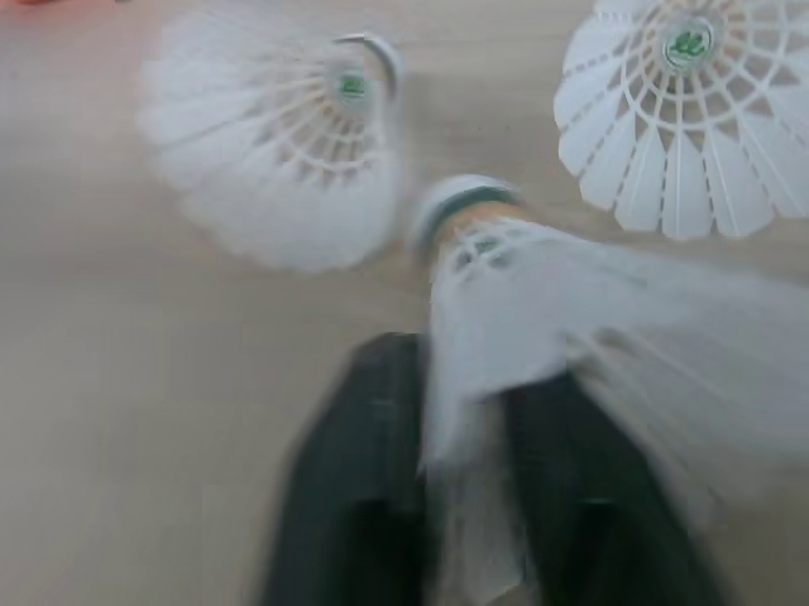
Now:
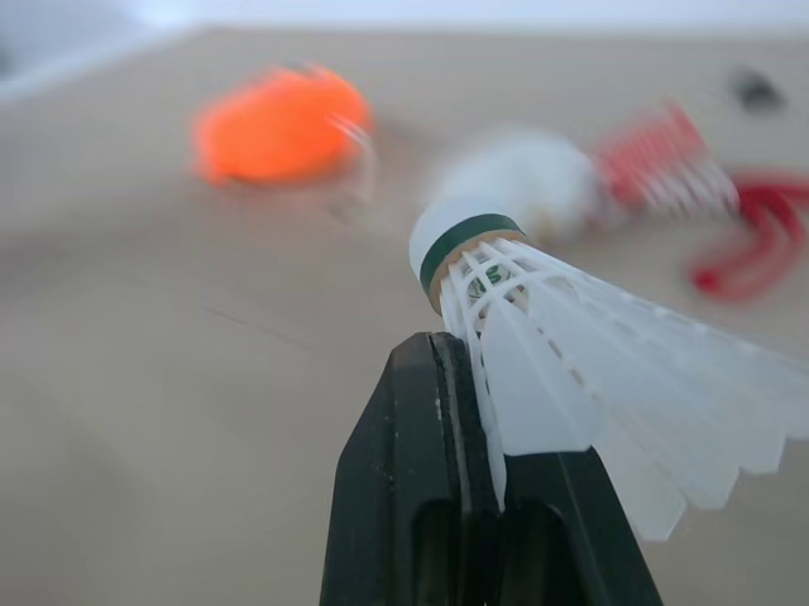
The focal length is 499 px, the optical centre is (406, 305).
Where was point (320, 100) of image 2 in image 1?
out of view
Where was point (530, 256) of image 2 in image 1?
moved
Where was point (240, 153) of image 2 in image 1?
out of view
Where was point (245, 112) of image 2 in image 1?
out of view
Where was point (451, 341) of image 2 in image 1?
on the gripper
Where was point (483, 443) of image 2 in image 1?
on the gripper
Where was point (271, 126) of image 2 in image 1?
out of view
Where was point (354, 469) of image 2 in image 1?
on the gripper
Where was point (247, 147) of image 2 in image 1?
out of view
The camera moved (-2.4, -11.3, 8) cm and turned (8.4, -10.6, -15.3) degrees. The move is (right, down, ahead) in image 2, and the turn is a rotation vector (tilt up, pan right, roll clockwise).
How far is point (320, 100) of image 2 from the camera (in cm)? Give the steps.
Same point in image 1: out of view, so can't triangulate
Depth ≈ 27.0 cm
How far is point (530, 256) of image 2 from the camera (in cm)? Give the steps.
Same point in image 1: it moved, so can't triangulate
Depth ≈ 9.2 cm
